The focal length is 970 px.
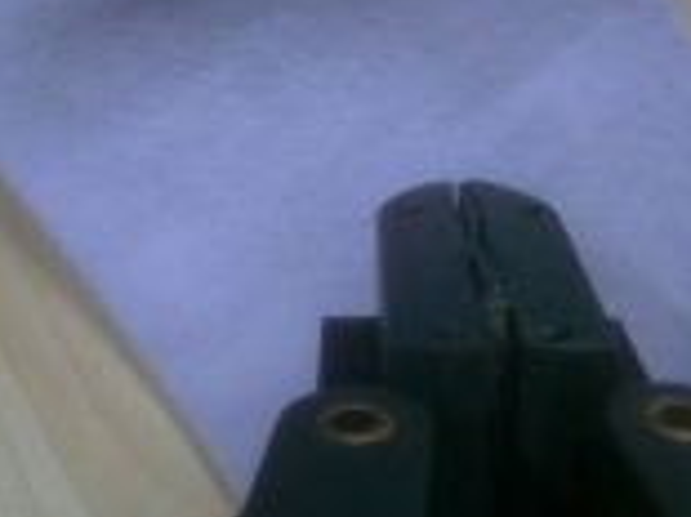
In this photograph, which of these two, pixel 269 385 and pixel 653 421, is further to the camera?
pixel 269 385

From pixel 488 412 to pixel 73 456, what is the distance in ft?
0.226

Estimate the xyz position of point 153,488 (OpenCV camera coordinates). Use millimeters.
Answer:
(-23, 28, 122)

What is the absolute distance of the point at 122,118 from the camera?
4.85 inches

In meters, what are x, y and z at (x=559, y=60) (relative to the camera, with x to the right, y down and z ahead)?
(0.026, -0.024, 0.116)

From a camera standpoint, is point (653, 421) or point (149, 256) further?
point (149, 256)

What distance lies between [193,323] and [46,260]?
0.106 ft

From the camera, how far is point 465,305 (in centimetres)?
7.7

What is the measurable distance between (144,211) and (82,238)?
1.6 centimetres

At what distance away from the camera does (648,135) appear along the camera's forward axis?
11.5 centimetres

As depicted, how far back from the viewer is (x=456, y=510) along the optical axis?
7.2cm

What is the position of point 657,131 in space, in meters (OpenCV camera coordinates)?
(0.038, -0.015, 0.116)

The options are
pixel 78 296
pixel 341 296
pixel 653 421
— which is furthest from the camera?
pixel 78 296

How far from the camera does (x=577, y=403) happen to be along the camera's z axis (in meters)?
0.072

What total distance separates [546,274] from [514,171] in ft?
0.114

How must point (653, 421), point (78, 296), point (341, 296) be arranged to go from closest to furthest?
point (653, 421)
point (341, 296)
point (78, 296)

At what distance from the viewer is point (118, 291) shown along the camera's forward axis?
12.6 centimetres

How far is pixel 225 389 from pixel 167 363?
11 mm

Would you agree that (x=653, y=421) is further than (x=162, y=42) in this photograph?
No

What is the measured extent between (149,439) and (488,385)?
6.4cm

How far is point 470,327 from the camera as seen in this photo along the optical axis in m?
0.074

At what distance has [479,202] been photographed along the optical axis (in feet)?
0.299

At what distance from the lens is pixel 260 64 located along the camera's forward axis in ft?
0.388
